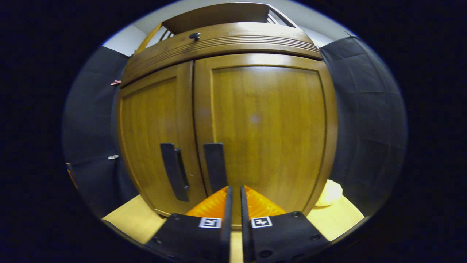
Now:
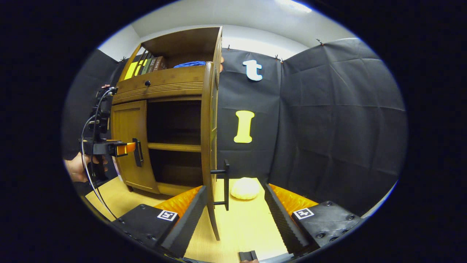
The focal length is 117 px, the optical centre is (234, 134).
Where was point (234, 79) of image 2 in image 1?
hidden
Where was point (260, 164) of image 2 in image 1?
hidden
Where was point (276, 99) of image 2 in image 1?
hidden
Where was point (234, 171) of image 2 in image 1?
hidden
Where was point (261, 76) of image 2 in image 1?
hidden
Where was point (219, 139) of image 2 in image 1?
hidden
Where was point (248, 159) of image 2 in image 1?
hidden
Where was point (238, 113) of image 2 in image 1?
hidden
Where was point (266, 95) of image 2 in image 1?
hidden
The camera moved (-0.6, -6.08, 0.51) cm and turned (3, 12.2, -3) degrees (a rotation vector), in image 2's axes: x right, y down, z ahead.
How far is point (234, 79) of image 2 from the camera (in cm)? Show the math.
In image 1: hidden, so can't triangulate
Estimated depth ≈ 100.0 cm
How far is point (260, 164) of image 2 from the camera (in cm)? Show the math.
In image 1: hidden, so can't triangulate
Estimated depth ≈ 114.8 cm
